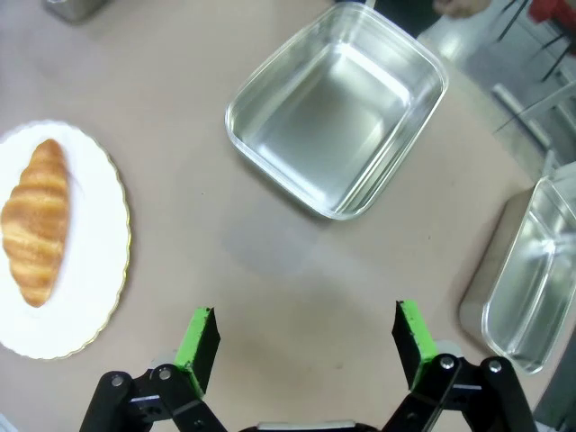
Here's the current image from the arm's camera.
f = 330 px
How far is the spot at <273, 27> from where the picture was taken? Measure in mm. 299 millimetres from the camera.
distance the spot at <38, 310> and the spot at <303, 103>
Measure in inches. Roughly 12.5 inches in a straight line.
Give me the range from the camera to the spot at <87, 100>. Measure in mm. 266 millimetres or so.
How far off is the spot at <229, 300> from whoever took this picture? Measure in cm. It's about 26.3 centimetres away.
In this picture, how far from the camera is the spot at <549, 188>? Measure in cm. 27.0 centimetres, roughly.
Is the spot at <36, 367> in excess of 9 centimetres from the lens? Yes.
